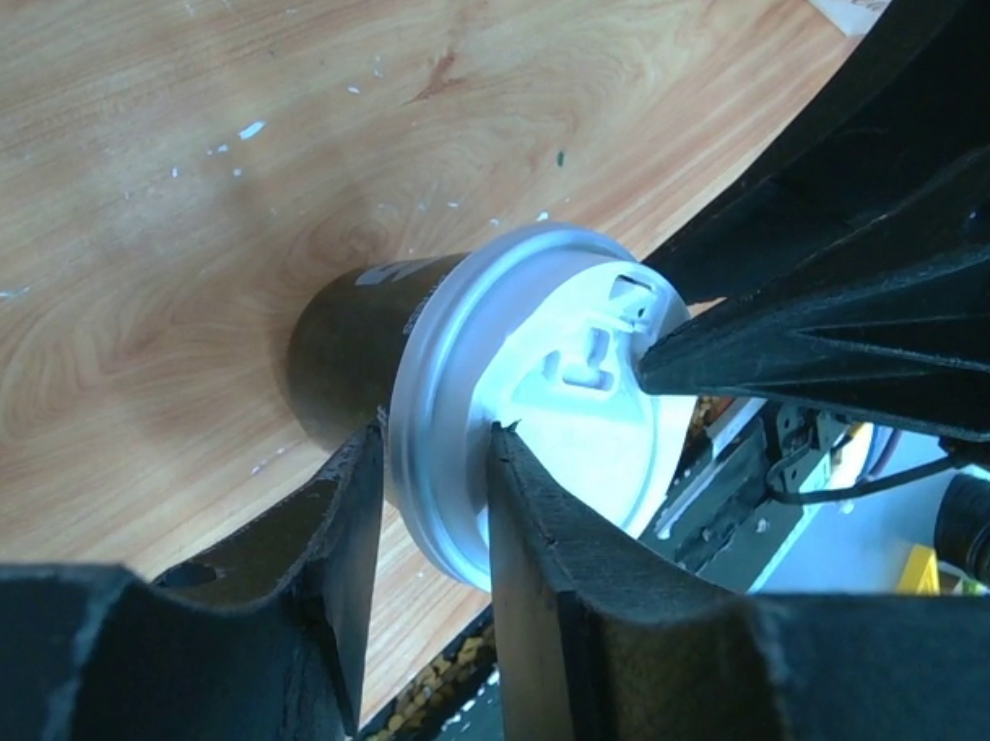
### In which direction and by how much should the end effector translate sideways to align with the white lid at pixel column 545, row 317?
0.023 m to the right.

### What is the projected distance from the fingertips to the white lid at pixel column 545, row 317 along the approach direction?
0.018 m.

